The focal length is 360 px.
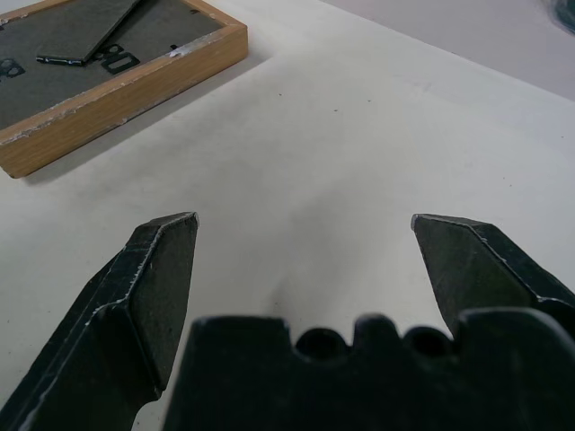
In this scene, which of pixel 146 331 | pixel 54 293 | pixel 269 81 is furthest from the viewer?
pixel 269 81

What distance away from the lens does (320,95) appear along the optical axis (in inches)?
8.79

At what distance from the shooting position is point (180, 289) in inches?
3.24

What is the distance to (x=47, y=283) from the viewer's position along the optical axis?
142 millimetres

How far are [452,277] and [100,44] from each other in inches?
9.23

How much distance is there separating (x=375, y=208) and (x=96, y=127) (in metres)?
0.154

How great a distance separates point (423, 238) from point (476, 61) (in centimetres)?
22.5

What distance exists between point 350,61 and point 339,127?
7.1 cm

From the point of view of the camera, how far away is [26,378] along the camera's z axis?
0.052 meters

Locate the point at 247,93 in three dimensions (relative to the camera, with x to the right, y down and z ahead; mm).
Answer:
(-22, -76, 220)

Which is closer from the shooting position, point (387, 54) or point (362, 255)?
point (362, 255)

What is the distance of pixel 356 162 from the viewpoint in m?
0.191

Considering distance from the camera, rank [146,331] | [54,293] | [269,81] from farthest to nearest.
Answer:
[269,81], [54,293], [146,331]

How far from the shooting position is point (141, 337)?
0.201 feet

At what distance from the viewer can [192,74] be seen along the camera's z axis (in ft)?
0.715

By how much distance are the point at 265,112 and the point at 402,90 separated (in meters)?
0.094

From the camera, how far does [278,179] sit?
18.2 cm

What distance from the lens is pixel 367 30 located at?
275 millimetres

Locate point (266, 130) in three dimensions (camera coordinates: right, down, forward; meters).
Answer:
(-0.009, -0.048, 0.203)

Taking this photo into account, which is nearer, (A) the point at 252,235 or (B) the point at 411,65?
(A) the point at 252,235

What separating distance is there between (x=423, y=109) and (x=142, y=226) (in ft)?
0.645

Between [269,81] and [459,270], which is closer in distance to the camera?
[459,270]

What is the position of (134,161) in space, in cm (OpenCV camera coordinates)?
(-7.7, -2.8, 18.3)
